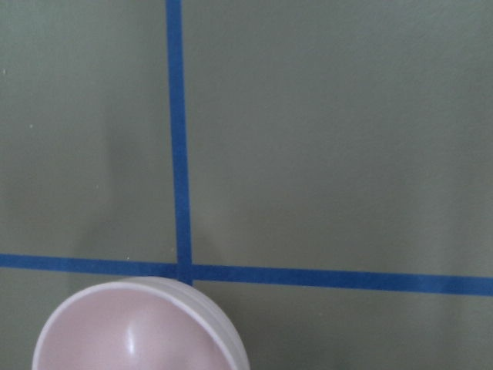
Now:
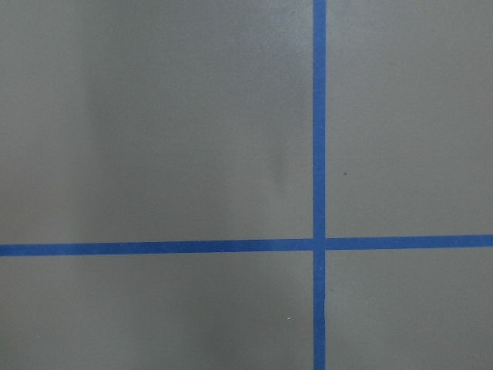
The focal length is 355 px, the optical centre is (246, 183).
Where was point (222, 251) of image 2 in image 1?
out of view
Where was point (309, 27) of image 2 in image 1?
out of view
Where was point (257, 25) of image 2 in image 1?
out of view
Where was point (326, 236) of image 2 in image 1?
out of view
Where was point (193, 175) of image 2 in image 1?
out of view
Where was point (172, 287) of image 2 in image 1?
out of view
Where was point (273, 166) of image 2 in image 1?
out of view
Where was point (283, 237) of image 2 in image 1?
out of view
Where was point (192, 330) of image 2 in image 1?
out of view
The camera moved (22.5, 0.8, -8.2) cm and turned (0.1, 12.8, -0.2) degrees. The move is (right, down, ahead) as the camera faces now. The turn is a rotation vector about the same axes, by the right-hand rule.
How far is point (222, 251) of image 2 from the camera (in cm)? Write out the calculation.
In image 1: out of view, so can't triangulate
Depth ≈ 29.5 cm
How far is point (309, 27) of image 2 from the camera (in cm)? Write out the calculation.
In image 1: out of view, so can't triangulate
Depth ≈ 28.1 cm
